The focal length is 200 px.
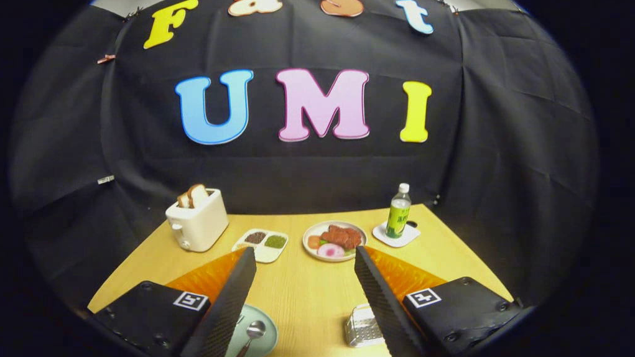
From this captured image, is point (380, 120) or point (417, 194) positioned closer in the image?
point (380, 120)

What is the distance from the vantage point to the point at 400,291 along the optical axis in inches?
3.27

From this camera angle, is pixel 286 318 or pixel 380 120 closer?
pixel 286 318

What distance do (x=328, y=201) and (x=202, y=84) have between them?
804mm

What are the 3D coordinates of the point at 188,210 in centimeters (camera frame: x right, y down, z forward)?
(-39.3, 11.8, 53.1)

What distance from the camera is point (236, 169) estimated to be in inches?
32.00

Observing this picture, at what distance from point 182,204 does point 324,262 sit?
49.4cm

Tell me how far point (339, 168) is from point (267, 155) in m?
0.309

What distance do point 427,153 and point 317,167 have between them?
555 mm

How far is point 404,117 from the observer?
81.5 cm

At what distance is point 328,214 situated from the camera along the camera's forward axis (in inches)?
34.48

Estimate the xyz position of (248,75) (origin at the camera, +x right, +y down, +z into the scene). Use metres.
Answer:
(-0.265, -0.460, 0.666)

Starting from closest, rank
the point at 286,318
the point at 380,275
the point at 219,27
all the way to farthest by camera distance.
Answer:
1. the point at 380,275
2. the point at 286,318
3. the point at 219,27

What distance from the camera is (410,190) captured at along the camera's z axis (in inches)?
37.76

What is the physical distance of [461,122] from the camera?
2.819 ft

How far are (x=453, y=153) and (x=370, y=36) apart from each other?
0.799 m

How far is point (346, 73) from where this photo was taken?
27.97 inches

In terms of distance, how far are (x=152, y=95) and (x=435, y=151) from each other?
1.403 m

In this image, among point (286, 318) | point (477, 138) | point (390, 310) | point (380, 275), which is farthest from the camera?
point (477, 138)

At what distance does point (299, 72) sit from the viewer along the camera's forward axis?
689 millimetres

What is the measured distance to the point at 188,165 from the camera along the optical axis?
77.9cm

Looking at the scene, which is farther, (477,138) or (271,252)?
(477,138)

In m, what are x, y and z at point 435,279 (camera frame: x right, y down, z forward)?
(0.068, 0.066, 0.087)
